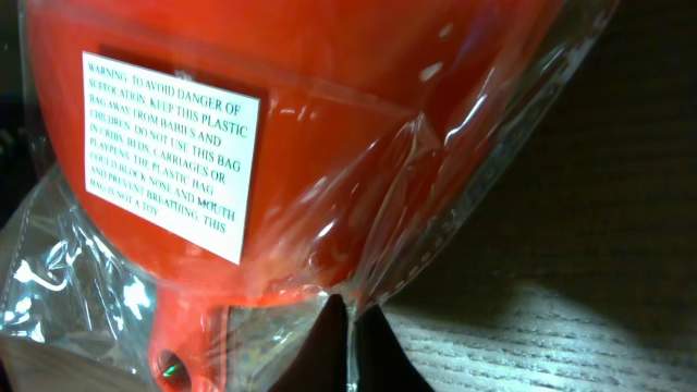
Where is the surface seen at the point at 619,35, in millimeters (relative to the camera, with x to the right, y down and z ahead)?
(52, -30, 66)

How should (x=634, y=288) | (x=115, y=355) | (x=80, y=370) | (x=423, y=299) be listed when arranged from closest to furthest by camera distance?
(x=634, y=288) < (x=423, y=299) < (x=115, y=355) < (x=80, y=370)

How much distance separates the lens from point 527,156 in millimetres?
77

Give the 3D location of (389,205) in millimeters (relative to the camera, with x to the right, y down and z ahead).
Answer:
(11, 3, 87)

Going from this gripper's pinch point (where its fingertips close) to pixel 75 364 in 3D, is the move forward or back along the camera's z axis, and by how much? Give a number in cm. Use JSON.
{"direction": "forward", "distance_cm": 12.1}

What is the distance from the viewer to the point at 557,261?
0.262 ft

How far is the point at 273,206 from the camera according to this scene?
99 mm

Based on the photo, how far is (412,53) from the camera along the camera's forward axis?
7.5 centimetres

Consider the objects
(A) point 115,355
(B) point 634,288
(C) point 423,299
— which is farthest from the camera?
(A) point 115,355

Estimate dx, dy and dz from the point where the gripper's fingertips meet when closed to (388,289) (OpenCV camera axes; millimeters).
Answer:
(12, -9, 3)

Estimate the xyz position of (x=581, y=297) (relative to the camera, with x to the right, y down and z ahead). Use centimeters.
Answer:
(5.3, 2.3, 7.9)

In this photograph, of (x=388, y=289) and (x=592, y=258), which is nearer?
(x=592, y=258)

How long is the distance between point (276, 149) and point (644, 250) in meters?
0.09

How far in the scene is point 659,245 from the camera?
0.232ft

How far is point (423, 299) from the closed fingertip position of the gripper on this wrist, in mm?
23

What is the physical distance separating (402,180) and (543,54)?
3.8 centimetres

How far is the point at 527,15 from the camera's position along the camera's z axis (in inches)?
2.66

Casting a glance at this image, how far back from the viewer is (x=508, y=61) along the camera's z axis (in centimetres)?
7.0

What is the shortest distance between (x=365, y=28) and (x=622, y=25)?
0.160ft

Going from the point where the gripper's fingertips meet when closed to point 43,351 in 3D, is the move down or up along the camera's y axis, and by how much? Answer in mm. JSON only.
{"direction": "down", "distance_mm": 70}

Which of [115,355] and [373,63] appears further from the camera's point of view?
[115,355]

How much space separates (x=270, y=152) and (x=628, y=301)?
3.53 inches

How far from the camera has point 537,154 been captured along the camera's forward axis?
7.6 cm

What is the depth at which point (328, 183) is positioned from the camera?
9.2 centimetres

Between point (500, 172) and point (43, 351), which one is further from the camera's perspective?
point (43, 351)

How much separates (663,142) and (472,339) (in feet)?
0.20
